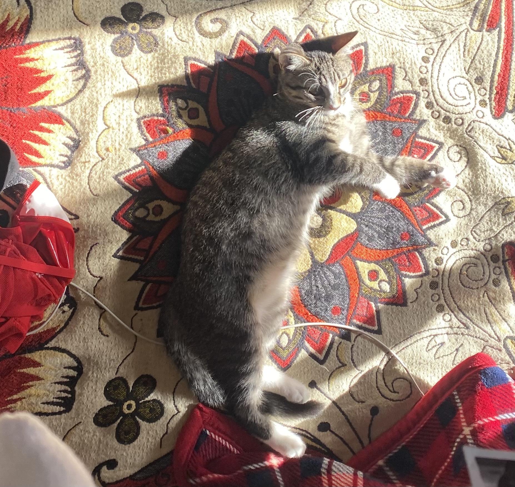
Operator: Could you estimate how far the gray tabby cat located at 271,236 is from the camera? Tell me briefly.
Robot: About 60.9 cm.
